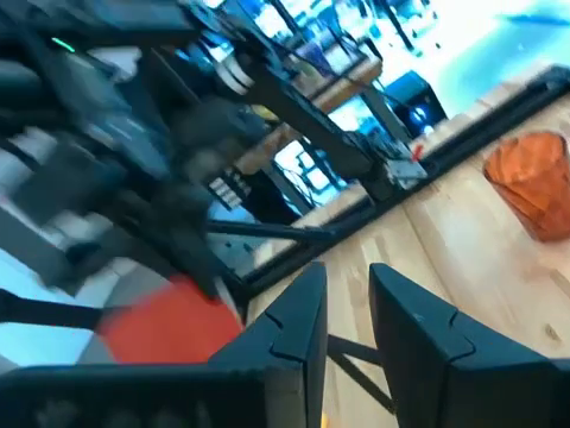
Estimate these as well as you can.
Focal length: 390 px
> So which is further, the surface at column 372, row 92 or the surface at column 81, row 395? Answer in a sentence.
The farther one is the surface at column 372, row 92.
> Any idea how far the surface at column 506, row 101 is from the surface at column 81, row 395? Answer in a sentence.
It's about 80.5cm.
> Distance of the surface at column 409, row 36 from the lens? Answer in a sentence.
It's roughly 419.6cm from the lens.
